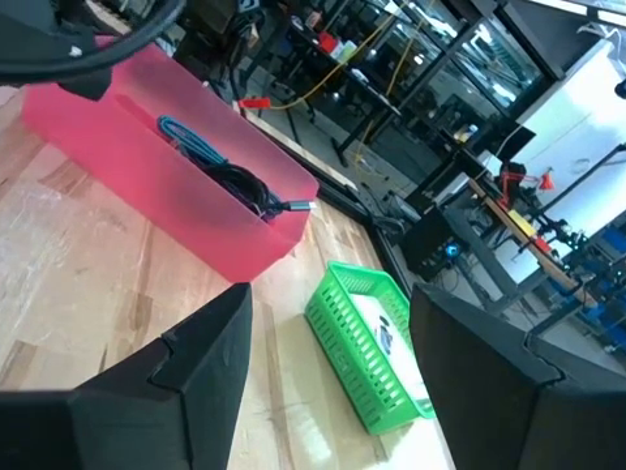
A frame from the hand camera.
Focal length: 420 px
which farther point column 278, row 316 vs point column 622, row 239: point column 622, row 239
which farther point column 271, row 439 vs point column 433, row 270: point column 433, row 270
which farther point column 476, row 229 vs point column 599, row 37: point column 599, row 37
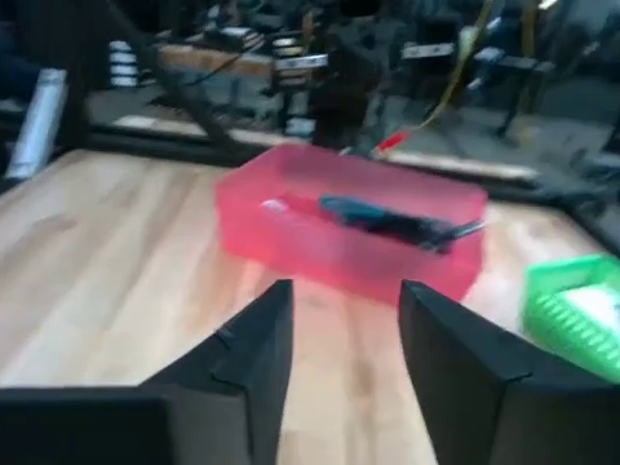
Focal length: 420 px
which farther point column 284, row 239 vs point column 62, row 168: point column 62, row 168
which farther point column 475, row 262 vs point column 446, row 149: point column 446, row 149
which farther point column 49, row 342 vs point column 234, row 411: point column 49, row 342
